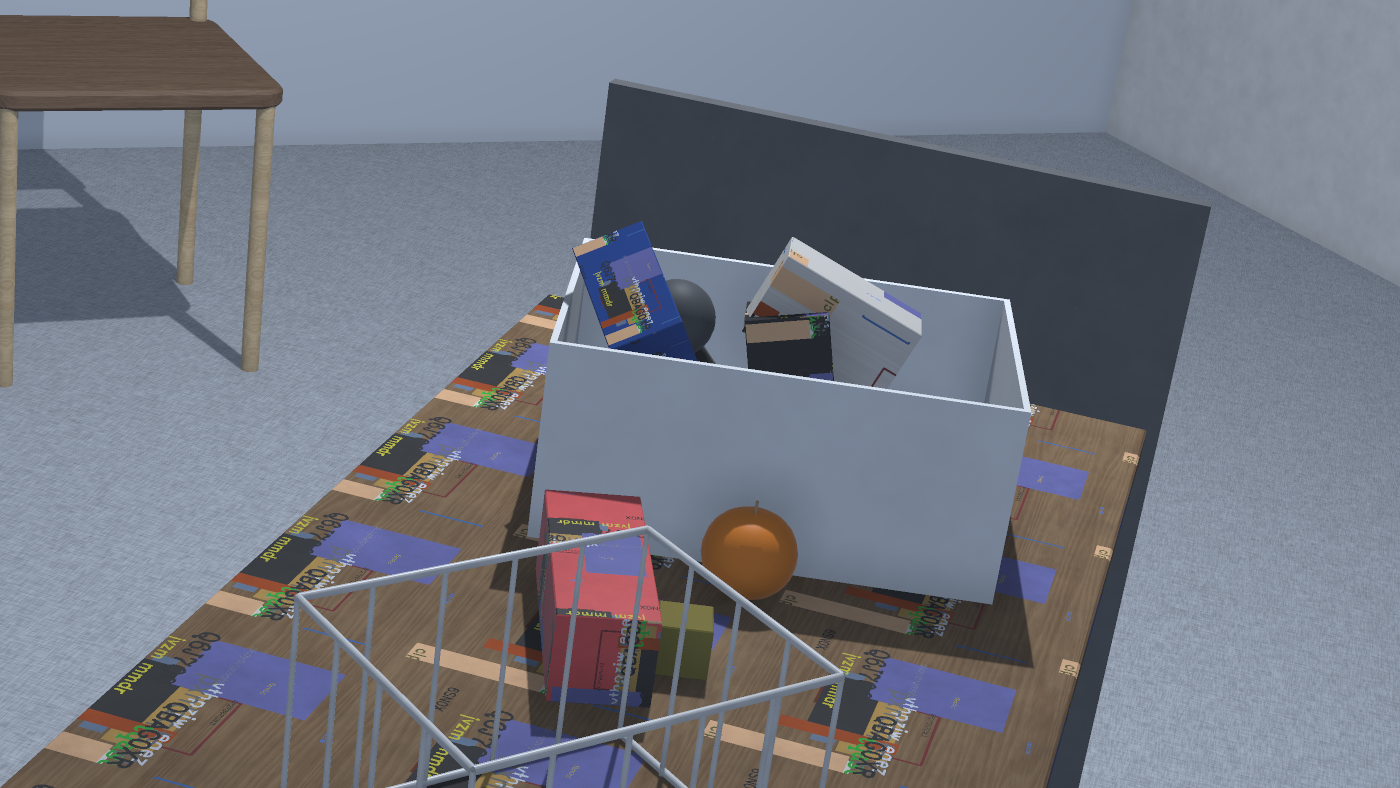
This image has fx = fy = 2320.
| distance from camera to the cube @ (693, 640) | 169cm |
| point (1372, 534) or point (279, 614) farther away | point (1372, 534) |
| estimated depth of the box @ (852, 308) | 189cm |
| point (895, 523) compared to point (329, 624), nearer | point (329, 624) |
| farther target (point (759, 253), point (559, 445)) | point (759, 253) |
